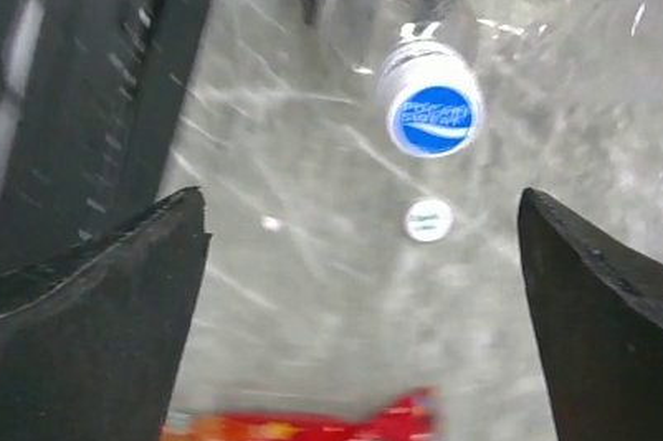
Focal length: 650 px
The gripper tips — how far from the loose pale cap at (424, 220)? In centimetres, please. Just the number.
30.6
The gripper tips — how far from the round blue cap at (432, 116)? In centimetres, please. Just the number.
5.9
